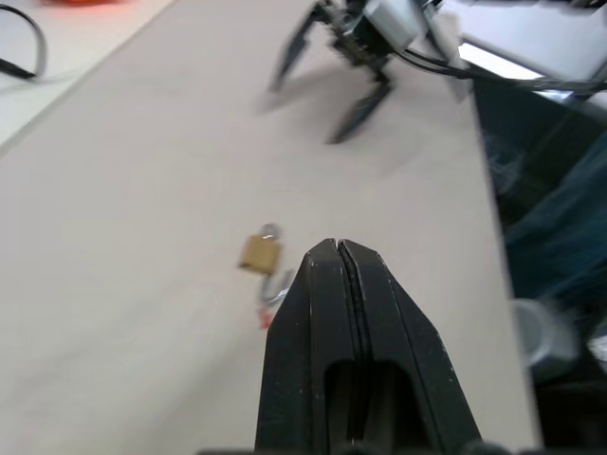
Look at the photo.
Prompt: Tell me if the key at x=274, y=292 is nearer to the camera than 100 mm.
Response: no

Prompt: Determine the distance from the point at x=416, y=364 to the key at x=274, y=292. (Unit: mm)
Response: 176 mm

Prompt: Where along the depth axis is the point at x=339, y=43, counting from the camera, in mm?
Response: 300 mm

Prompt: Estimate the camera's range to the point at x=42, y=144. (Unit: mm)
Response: 274 mm

